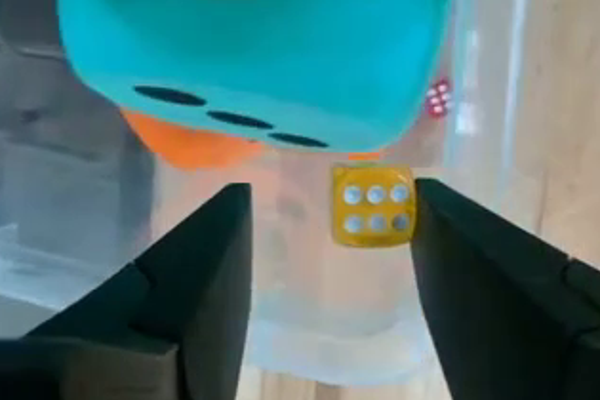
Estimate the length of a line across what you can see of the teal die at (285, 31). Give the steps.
Physical size ≈ 8.0 cm
Edge pixels: (64, 40), (447, 25)
Size in the image = sqrt((447 - 64)^2 + (40 - 25)^2) = 383 px
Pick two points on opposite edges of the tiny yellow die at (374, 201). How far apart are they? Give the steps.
Physical size ≈ 1.4 cm
Edge pixels: (374, 164), (374, 246)
Size in the image = 246 - 164 = 82 px
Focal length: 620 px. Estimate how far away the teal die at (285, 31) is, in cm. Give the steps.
Depth = focal length * physical size / size in the image = 620 * 8.0 / 383 = 13.0 cm
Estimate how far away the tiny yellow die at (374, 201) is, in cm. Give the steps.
Depth = focal length * physical size / size in the image = 620 * 1.4 / 82 = 10.6 cm
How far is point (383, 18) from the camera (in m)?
0.122
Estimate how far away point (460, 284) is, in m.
0.084
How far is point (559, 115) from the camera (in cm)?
24.8
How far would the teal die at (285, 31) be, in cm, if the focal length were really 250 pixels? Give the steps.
Depth = focal length * physical size / size in the image = 250 * 8.0 / 383 = 5.2 cm
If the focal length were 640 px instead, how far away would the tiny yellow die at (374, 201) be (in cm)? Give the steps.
Depth = focal length * physical size / size in the image = 640 * 1.4 / 82 = 10.9 cm
